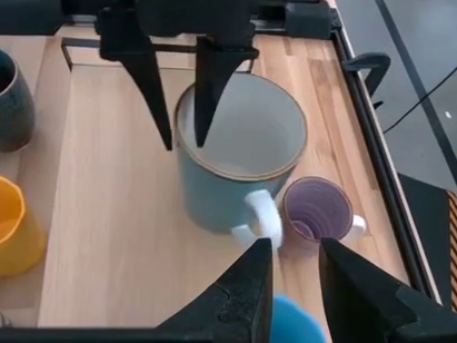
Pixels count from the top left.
Question: Which of the small purple mug at (315, 213) or the teal mug at (235, 154) would come nearer the other if slid rightward in the camera's view?
Answer: the teal mug

Question: If the teal mug at (235, 154) slid into the small purple mug at (315, 213), which way would the small purple mug at (315, 213) get knocked from the camera's view, right or left?
Answer: right

Question: If I tell someone to run a cable straight from the camera to one object, which needs less cable, the teal mug at (235, 154) or the small purple mug at (315, 213)?
Answer: the teal mug

